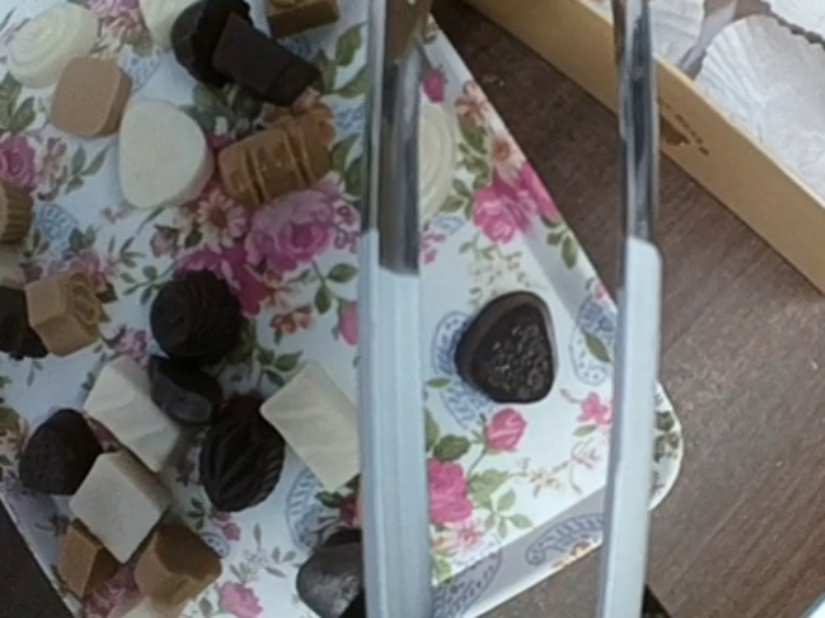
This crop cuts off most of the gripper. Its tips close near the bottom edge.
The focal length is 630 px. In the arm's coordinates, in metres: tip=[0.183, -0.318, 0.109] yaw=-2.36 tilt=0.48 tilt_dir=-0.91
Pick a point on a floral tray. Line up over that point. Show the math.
Floral tray: at (537, 481)
Where the gripper would land: (484, 478)
Offset right in the image ≈ 0.016 m
Offset up in the image ≈ -0.001 m
Image right, in the arm's axes = (cos(yaw), sin(yaw)) = (cos(-2.36), sin(-2.36)) = (-0.710, -0.704)
Image up, in the arm's axes = (-sin(yaw), cos(yaw)) = (0.704, -0.710)
Move = offset right × image right + offset up × image up = 0.016 × (-0.710, -0.704) + (-0.001) × (0.704, -0.710) = (-0.012, -0.011) m
Goal = tip + move = (0.183, -0.318) + (-0.012, -0.011) = (0.171, -0.329) m
Length of the move = √((-0.012)² + (-0.011)²) = 0.016 m
Lined up before the move (within 0.02 m)? 0.016 < 0.02, so yes
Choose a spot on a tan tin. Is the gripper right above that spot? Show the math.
Tan tin: at (760, 216)
Where the gripper would land: (484, 478)
Offset right in the image ≈ 0.085 m
Offset up in the image ≈ 0.081 m
Image right, in the arm's axes = (cos(yaw), sin(yaw)) = (cos(-2.36), sin(-2.36)) = (-0.710, -0.704)
Image up, in the arm's axes = (-sin(yaw), cos(yaw)) = (0.704, -0.710)
Move = offset right × image right + offset up × image up = 0.085 × (-0.710, -0.704) + 0.081 × (0.704, -0.710) = (-0.003, -0.117) m
Goal = tip + move = (0.183, -0.318) + (-0.003, -0.117) = (0.180, -0.435) m
Length of the move = √((-0.003)² + (-0.117)²) = 0.117 m
Lined up (within 0.02 m)? 0.117 ≥ 0.02, so no
